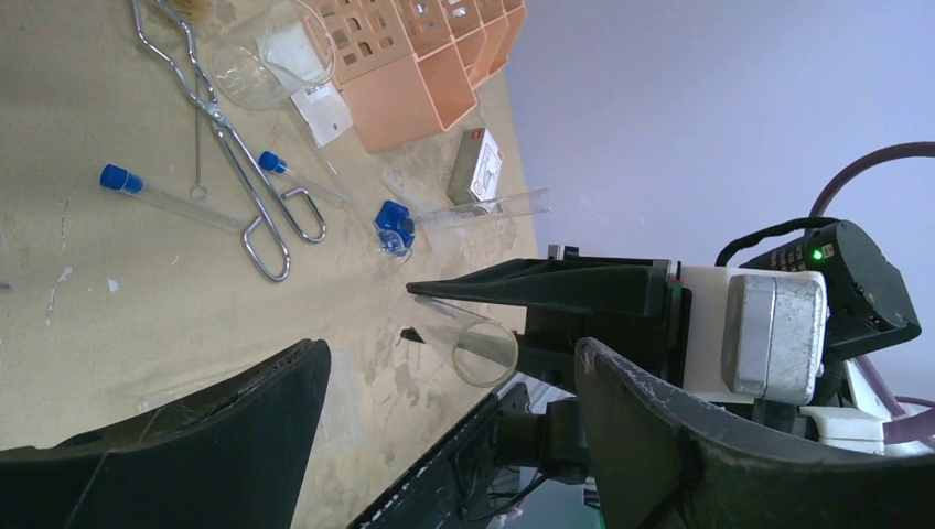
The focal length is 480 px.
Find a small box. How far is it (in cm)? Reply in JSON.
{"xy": [479, 164], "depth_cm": 58.5}
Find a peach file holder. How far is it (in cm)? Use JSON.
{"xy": [455, 38], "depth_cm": 45.3}
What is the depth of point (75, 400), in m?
0.241
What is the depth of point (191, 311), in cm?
29.7
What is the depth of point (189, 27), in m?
0.314
